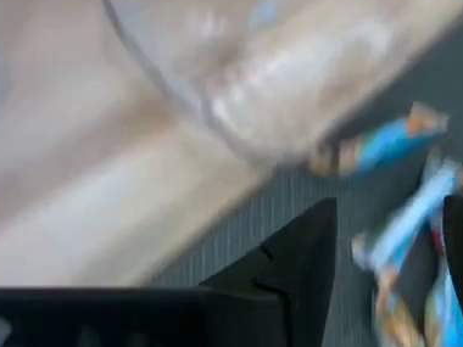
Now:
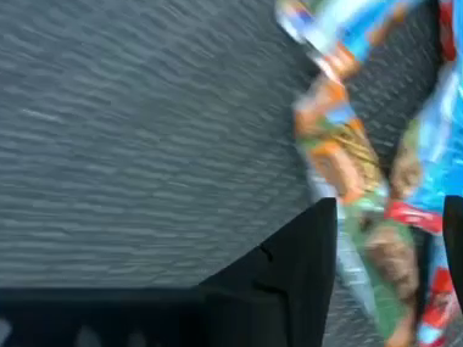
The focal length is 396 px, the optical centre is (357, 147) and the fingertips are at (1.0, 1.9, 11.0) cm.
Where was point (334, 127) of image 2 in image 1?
[391, 309]
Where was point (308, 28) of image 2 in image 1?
[372, 255]
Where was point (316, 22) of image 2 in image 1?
[375, 251]
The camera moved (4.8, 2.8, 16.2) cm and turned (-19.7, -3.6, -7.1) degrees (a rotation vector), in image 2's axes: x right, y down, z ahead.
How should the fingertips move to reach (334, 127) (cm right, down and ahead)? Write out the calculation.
In image 1: (391, 309)
Lens distortion: small
Corrected for the turn = (391, 309) rotated by (19.7, 3.6, 7.1) degrees = (402, 170)
Parallax in x = 402 - 334 = 68 px
Pixels from centre = 402 - 357 = 45 px
Depth = (focal length * move right - pixels from centre * move ahead) / parallax = (396 * 4.8 - 45 * 16.2) / 68 = (1900.8 - 729) / 68 = 1171.8 / 68 = 17.2 cm
Right of the camera = (x - centre x) * depth / focal length = (334 - 357) * 17.2 / 396 = -1.0 cm
Down from the camera = (y - centre y) * depth / focal length = (127 - 147) * 17.2 / 396 = -0.9 cm
Offset = (right, down, depth) - fingertips = (-1.0, -0.9, 17.2) - (1.0, 1.9, 11.0) = (-2.0, -2.8, 6.2) cm
Between the fingers? no
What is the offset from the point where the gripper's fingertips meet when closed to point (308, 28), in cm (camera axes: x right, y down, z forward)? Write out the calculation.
In image 1: (372, 255)
Lens distortion: small
Corrected for the turn = (372, 255) rotated by (19.7, 3.6, 7.1) degrees = (392, 119)
Parallax in y = 119 - 28 = 91 px
Pixels from centre = 119 - 147 = -28 px
Depth = (focal length * move down - pixels from centre * move ahead) / parallax = (396 * 2.8 - (-28) * 16.2) / 91 = (1108.8 - (-453.6)) / 91 = 1562.4 / 91 = 17.2 cm
Right of the camera = (x - centre x) * depth / focal length = (308 - 357) * 17.2 / 396 = -2.1 cm
Down from the camera = (y - centre y) * depth / focal length = (28 - 147) * 17.2 / 396 = -5.2 cm
Offset = (right, down, depth) - fingertips = (-2.1, -5.2, 17.2) - (1.0, 1.9, 11.0) = (-3.1, -7.1, 6.2) cm
Between the fingers? no
